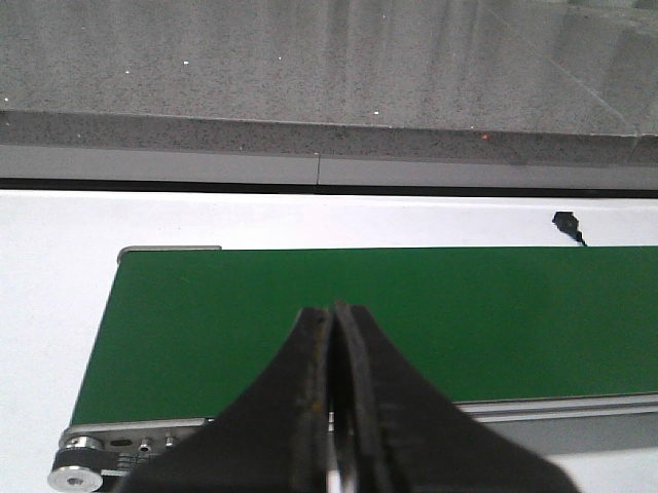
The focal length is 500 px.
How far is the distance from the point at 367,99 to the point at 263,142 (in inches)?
5.67

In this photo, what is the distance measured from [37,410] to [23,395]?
0.02m

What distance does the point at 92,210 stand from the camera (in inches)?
21.60

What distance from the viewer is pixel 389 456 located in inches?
2.44

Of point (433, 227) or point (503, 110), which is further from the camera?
point (503, 110)

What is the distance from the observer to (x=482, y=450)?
0.06 m

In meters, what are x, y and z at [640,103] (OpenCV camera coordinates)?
(0.414, -0.161, 0.680)

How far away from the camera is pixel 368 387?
81 mm

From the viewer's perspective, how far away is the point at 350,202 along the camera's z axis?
1.985 ft

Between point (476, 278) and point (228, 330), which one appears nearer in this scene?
point (228, 330)

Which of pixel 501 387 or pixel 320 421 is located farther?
pixel 501 387

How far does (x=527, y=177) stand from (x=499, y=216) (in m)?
0.07

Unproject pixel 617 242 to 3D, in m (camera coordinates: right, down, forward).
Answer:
(0.331, 0.022, 0.586)

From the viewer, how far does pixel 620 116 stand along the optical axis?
25.12 inches

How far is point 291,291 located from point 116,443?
15.2cm

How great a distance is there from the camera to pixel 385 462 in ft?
0.20

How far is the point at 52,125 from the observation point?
528 millimetres

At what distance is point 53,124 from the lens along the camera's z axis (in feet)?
1.73

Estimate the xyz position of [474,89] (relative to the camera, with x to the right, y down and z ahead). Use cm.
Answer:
(19.1, -17.7, 66.9)

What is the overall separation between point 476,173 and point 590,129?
137 mm

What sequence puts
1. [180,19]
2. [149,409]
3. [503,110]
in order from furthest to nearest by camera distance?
1. [180,19]
2. [503,110]
3. [149,409]

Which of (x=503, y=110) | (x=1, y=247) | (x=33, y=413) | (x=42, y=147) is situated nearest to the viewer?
(x=33, y=413)

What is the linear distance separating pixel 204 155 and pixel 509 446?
1.781 feet
